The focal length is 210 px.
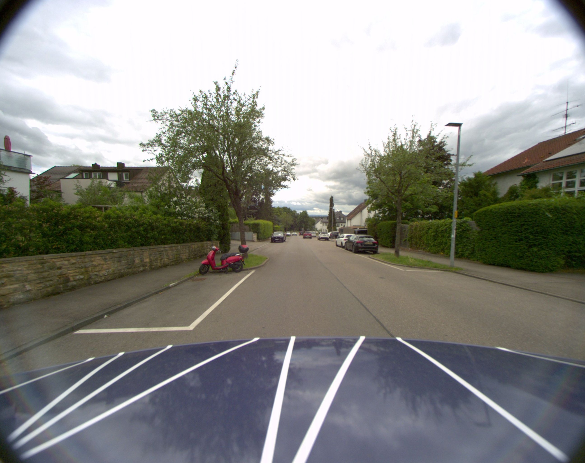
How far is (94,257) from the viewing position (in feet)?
19.1

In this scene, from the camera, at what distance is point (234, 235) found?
29594mm

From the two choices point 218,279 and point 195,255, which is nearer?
point 218,279

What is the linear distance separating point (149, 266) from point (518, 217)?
1431 cm

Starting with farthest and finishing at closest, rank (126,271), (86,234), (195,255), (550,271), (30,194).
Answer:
(30,194), (195,255), (550,271), (126,271), (86,234)

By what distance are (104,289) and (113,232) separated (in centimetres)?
191

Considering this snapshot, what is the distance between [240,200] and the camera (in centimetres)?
1121

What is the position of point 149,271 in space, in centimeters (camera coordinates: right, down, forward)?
(-557, 145, 794)

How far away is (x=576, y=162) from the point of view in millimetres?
12246

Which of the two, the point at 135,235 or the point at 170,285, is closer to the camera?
the point at 170,285

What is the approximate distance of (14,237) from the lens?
422 centimetres

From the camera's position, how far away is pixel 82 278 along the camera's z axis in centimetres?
542

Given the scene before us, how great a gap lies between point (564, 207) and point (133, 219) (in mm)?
15401

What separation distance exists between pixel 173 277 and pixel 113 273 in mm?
1716

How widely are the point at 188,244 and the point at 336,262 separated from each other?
8.34 meters

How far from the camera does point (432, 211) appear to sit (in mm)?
19884

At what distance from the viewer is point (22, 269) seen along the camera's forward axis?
4.25 m

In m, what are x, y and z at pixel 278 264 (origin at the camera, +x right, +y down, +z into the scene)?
(-0.83, 1.66, 11.00)

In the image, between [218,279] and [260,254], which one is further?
[260,254]

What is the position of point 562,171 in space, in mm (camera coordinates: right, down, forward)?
(17034, -3912, 13027)

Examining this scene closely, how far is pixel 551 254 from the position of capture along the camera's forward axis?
7242 millimetres

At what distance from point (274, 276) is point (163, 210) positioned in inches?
358

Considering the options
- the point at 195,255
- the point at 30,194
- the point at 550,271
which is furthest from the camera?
the point at 30,194
